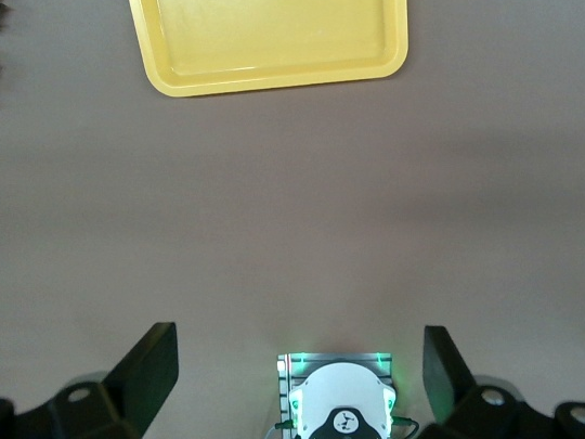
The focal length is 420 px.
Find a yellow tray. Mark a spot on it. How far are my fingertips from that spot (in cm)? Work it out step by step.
Where the fingertips would meet: at (304, 333), depth ≈ 16.4 cm
Yellow tray: at (246, 4), depth ≈ 53.0 cm
Forward = object depth - fingertip depth = 53.0 - 16.4 = 36.6 cm
Right of the fingertips ≈ -9.8 cm
Down from the fingertips ≈ -28.3 cm
Total distance = √(forward² + right² + down²) = √(36.6² + (-9.8)² + (-28.3)²) = 47.3 cm
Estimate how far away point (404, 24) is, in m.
0.52
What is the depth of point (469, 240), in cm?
65.1
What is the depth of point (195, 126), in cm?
58.4
